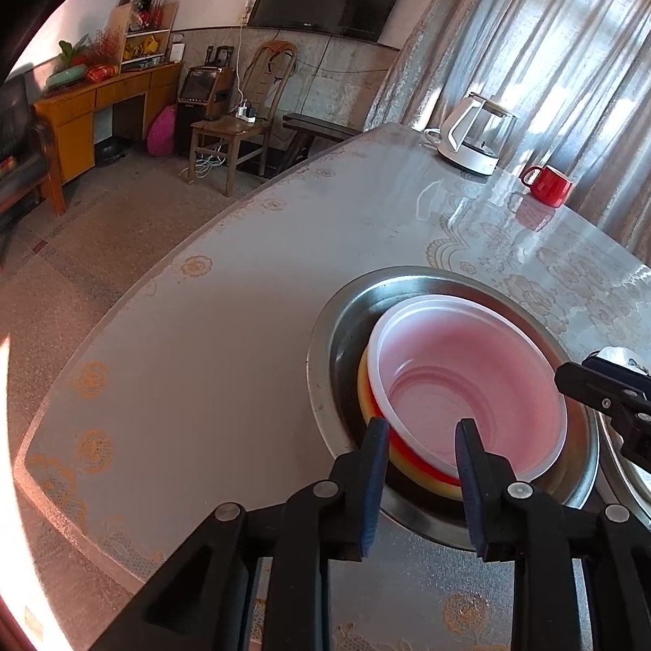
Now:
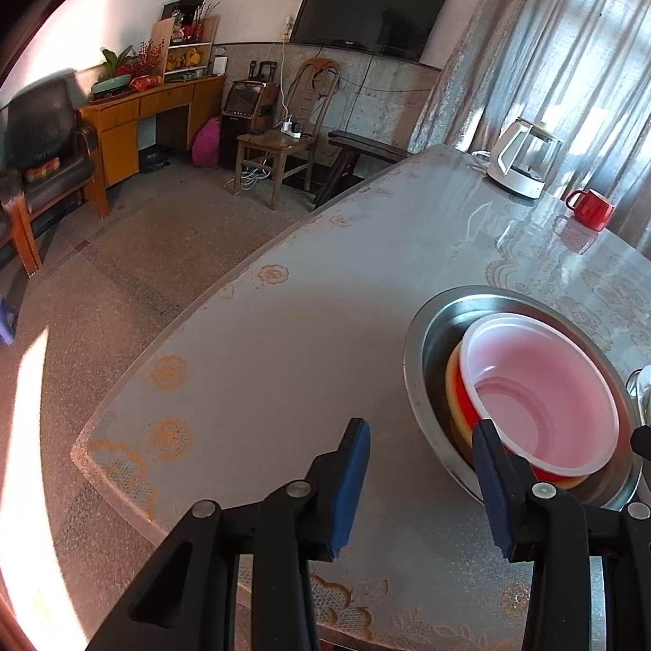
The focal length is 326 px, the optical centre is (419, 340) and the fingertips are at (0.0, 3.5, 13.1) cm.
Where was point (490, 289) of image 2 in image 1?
[421, 270]
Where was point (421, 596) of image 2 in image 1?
[354, 611]
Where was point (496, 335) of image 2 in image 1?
[421, 320]
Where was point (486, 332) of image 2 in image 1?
[408, 318]
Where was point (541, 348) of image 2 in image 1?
[475, 332]
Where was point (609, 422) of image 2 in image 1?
[556, 410]
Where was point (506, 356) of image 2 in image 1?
[434, 343]
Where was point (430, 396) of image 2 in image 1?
[337, 398]
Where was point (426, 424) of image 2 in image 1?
[329, 432]
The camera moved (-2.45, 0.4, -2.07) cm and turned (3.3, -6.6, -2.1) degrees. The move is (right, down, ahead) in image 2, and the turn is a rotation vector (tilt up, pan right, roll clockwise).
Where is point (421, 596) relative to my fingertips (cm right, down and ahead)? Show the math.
In image 1: (354, 611)
Lens distortion: too large to triangulate
Depth by eye: about 12.9 cm
Right of the camera: about 0.1 cm
Down from the camera: about 13.1 cm
From the fingertips = (right, down, depth) - fingertips = (0.1, 13.1, 12.9) - (0.0, 3.5, 13.1) = (0.1, 9.6, -0.2) cm
If I closed now, would that point be between the fingertips? no
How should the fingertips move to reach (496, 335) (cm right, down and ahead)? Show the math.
In image 1: (421, 320)
Lens distortion: small
With the camera's turn undone = (421, 320) rotated by (-3.3, 6.6, 2.1) degrees = (459, 340)
Shift in x = 459 - 496 = -37 px
Pixels from centre = 459 - 419 = 40 px
Depth = (focal length * move right - pixels from centre * move ahead) / shift = (326 * (-2.45) - 40 * (-2.07)) / (-37) = (-798.7 - (-82.8)) / (-37) = -715.9 / (-37) = 19.3 cm
Right of the camera = (x - centre x) * depth / focal length = (496 - 419) * 19.3 / 326 = 4.6 cm
Down from the camera = (y - centre y) * depth / focal length = (335 - 340) * 19.3 / 326 = -0.3 cm
From the fingertips = (right, down, depth) - fingertips = (4.6, -0.3, 19.3) - (0.0, 3.5, 13.1) = (4.6, -3.8, 6.2) cm
If I closed now, would that point be between the fingertips? no
